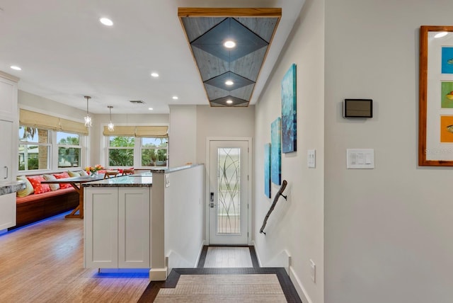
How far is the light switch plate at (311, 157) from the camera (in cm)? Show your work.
Endpoints: (311, 149), (311, 168)
Actual size ≈ 13.6 cm
Size in pixels = 168 - 149 = 19 px
Focal length ≈ 220 px
Distance = focal length · actual size / size in pixels = 220 · 13.6 / 19 = 157.5 cm
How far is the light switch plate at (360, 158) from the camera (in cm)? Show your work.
Endpoints: (346, 158), (374, 158)
Actual size ≈ 17.7 cm
Size in pixels = 374 - 346 = 28 px
Distance = focal length · actual size / size in pixels = 220 · 17.7 / 28 = 139.1 cm
